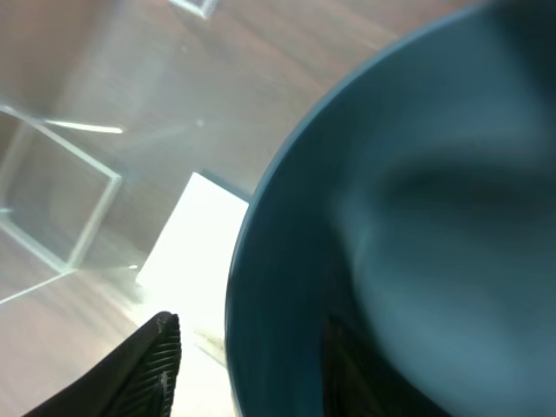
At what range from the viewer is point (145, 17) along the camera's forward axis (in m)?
0.211

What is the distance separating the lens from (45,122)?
0.224 m

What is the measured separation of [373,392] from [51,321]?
23.2 centimetres

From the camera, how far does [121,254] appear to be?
0.710 feet

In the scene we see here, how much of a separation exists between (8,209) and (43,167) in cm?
3.9

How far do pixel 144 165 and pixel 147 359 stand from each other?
0.513ft

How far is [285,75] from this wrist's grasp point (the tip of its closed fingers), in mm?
147

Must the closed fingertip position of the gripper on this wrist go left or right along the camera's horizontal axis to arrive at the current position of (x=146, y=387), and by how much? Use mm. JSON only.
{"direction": "left", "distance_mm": 19}

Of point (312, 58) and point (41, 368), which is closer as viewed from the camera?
point (312, 58)

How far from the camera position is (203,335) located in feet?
0.684

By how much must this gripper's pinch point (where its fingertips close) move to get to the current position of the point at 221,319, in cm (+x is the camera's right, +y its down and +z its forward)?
(-2.3, 2.6, 11.1)

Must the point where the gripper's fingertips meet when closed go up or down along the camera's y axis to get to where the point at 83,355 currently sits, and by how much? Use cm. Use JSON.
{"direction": "down", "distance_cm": 5.7}

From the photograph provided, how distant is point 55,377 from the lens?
8.93 inches

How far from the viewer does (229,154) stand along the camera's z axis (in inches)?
8.02

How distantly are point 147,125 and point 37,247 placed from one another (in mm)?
108

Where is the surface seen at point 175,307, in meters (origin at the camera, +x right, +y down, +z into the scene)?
(-0.059, 0.057, 0.211)

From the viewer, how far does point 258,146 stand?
20.1 centimetres

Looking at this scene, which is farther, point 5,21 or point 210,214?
point 5,21

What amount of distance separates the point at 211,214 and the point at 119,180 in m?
0.061

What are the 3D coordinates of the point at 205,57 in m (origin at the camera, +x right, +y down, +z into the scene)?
(-0.040, -0.084, 0.205)

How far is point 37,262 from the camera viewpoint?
227 millimetres

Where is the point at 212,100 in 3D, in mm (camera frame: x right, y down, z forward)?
(-36, -60, 205)

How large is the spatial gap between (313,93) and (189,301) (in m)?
0.132

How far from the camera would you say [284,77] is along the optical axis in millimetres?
197
